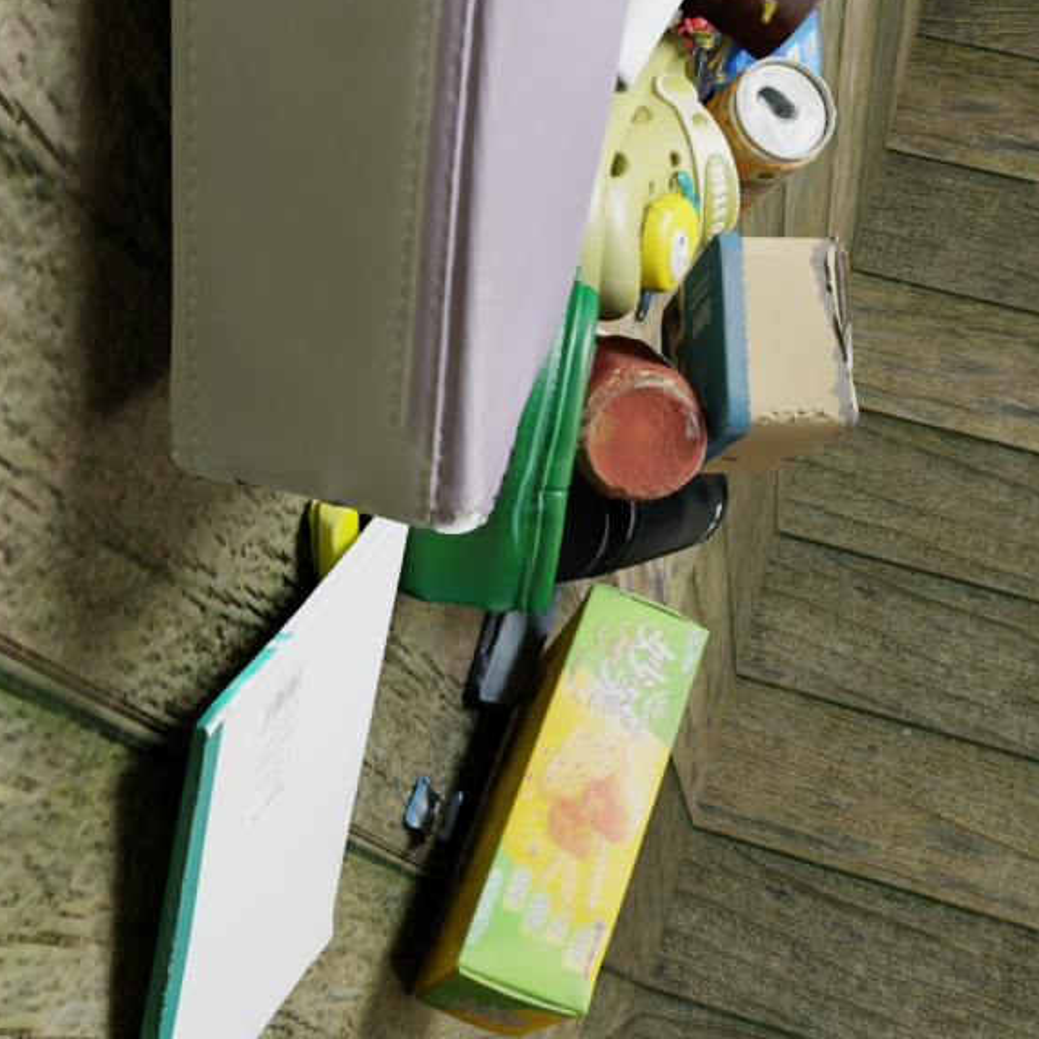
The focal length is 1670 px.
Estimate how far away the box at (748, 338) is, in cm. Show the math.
Edge pixels: (759, 237), (759, 471)
True size across the line of sight ≈ 10.4 cm
Size in the image = 471 − 237 = 234 px
Distance = focal length × true size ÷ size in the image = 1670 × 10.4 ÷ 234 = 74.2 cm
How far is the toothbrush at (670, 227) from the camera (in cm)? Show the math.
Edge pixels: (682, 76), (664, 292)
True size across the line of sight ≈ 14.0 cm
Size in the image = √((682 − 664)² + (292 − 76)²) = 217 px
Distance = focal length × true size ÷ size in the image = 1670 × 14.0 ÷ 217 = 107.7 cm
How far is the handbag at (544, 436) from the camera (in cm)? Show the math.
Edge pixels: (579, 281), (526, 614)
True size across the line of sight ≈ 12.8 cm
Size in the image = √((579 − 526)² + (614 − 281)²) = 337 px
Distance = focal length × true size ÷ size in the image = 1670 × 12.8 ÷ 337 = 63.4 cm
